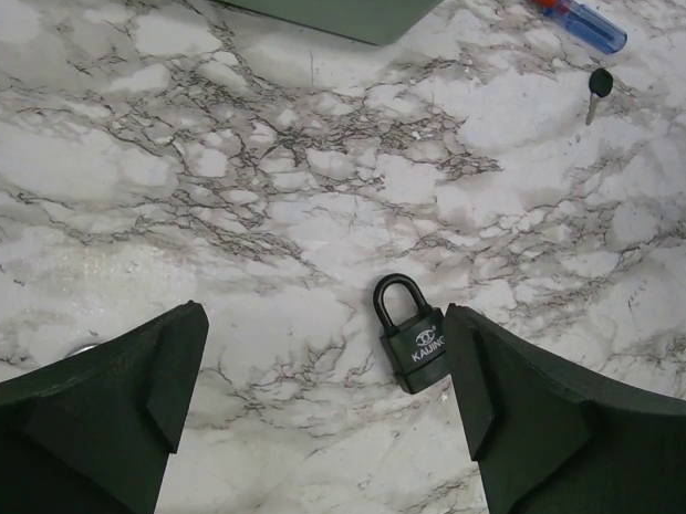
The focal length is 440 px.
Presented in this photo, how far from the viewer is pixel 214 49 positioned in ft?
1.057

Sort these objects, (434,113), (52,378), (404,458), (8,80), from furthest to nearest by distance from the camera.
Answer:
(434,113)
(404,458)
(8,80)
(52,378)

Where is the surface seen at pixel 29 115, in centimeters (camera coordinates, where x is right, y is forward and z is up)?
(-20.4, 27.9, 9.2)

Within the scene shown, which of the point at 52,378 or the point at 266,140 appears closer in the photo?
the point at 52,378

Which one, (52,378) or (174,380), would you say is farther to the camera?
(174,380)

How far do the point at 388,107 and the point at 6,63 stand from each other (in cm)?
27.1

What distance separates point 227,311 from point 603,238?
14.73 inches

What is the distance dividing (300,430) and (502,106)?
338 mm

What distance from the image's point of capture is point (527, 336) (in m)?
0.396

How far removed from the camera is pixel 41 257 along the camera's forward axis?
27.5cm

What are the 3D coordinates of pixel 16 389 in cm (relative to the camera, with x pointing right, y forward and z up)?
(-5.9, 7.8, -2.4)

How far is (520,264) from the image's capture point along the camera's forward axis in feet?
1.310

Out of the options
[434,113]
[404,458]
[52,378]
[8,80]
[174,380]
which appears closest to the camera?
[52,378]

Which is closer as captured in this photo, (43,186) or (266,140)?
(43,186)

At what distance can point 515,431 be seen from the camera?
0.092 m

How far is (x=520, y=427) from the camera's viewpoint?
8.8 centimetres

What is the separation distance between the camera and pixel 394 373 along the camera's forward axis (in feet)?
1.141

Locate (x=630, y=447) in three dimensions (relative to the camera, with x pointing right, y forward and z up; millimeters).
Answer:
(37, 54, -24)

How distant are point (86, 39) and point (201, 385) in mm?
251

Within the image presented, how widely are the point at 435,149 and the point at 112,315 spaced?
11.19 inches

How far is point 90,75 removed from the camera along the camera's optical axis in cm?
29.3

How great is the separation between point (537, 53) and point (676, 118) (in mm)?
201

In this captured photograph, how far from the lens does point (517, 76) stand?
41.5cm
